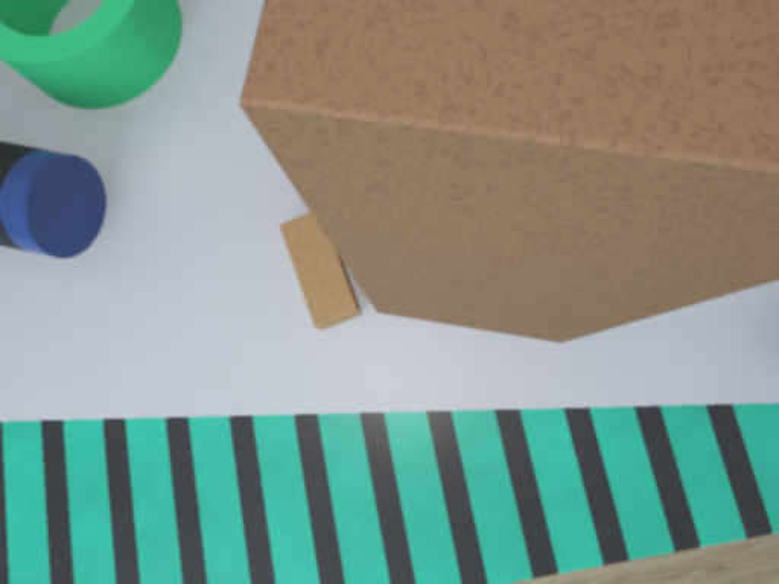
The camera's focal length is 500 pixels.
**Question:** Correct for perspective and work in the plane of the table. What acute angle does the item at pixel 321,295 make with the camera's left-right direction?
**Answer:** 69°

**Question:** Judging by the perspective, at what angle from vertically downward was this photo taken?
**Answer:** 11°

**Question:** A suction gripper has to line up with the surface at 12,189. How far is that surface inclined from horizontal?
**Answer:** 5°

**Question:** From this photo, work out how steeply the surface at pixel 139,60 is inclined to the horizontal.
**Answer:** 90°

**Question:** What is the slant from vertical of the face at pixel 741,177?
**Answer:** 0°

